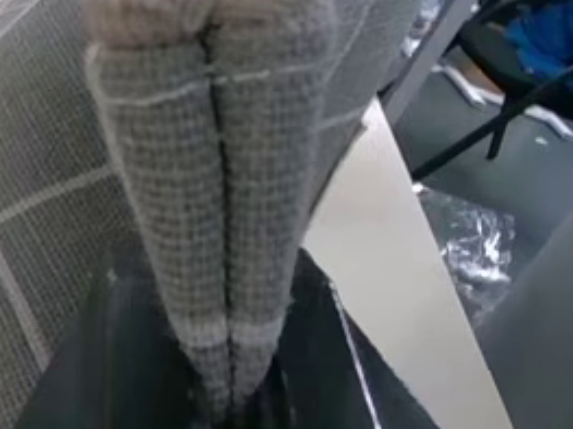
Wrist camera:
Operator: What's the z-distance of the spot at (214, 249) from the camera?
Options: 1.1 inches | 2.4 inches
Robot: 2.4 inches
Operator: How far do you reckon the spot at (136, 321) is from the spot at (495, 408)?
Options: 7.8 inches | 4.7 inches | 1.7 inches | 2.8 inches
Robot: 7.8 inches
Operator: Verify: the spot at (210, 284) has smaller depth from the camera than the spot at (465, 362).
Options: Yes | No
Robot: Yes
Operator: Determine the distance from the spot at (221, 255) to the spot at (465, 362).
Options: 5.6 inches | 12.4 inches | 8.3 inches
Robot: 8.3 inches
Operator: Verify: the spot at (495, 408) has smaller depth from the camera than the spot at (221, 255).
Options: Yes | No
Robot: No
